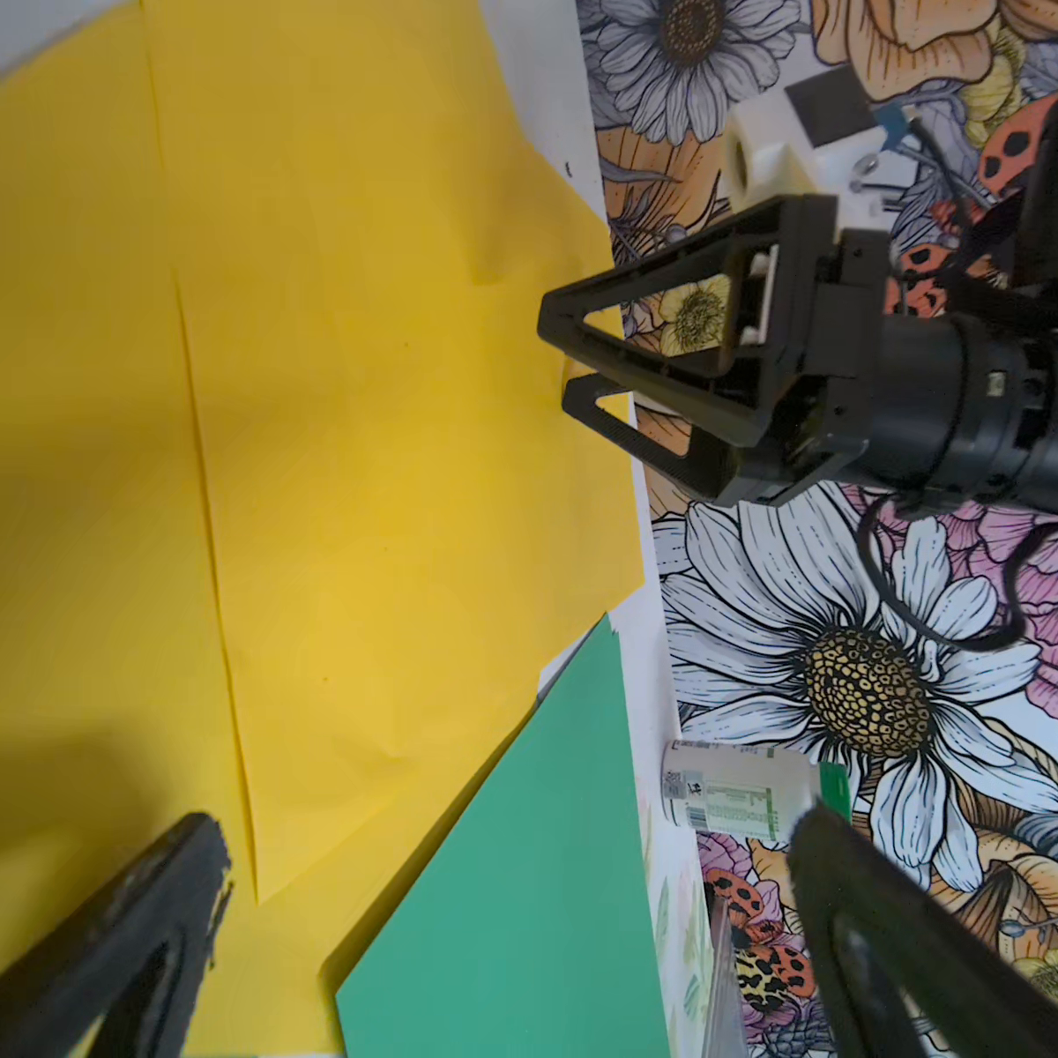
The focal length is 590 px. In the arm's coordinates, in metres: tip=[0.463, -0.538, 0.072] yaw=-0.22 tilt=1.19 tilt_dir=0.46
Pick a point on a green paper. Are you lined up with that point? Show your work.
Green paper: pixel (513, 957)
Going straight down, the gripper lands at: (273, 799)
Offset right in the picture ~ 0.103 m
Offset up in the picture ~ -0.072 m
Picture right, in the arm's axes = (cos(yaw), sin(yaw)) = (cos(-0.22), sin(-0.22)) = (0.976, -0.218)
Picture up, in the arm's axes = (-sin(yaw), cos(yaw)) = (0.218, 0.976)
Move = offset right * picture right + offset up * picture up = 0.103 * (0.976, -0.218) + (-0.072) * (0.218, 0.976) = (0.085, -0.093) m
Target = tip + move = (0.463, -0.538) + (0.085, -0.093) = (0.548, -0.631) m
Distance to move = sqrt(0.085**2 + (-0.093)**2) = 0.126 m
Lined up (within 0.02 m)? 0.126 >= 0.02, so no
